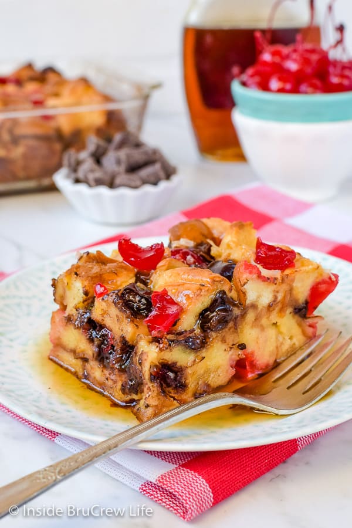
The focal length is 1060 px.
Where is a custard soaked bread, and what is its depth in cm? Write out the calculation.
Location: (183, 314)
Opposite edges: (51, 340), (335, 279)
Span in the image = √((335 - 51)² + (340 - 279)²) = 290 px
Real span ≈ 11.1 cm
Depth = focal length × real span / span in the image = 1060 × 11.1 / 290 = 40.6 cm
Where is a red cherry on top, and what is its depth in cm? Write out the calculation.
Location: (162, 313)
Opposite edges: (156, 337), (166, 290)
Span in the image = √((166 - 156)² + (337 - 290)²) = 48 px
Real span ≈ 1.7 cm
Depth = focal length × real span / span in the image = 1060 × 1.7 / 48 = 37.5 cm
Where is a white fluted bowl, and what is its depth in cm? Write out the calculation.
Location: (116, 200)
Opposite edges: (62, 193), (166, 201)
Span in the image = √((166 - 62)² + (201 - 193)²) = 104 px
Real span ≈ 5.9 cm
Depth = focal length × real span / span in the image = 1060 × 5.9 / 104 = 60.1 cm
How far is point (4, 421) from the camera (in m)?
0.397
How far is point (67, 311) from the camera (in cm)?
42.2
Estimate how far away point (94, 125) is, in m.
0.657
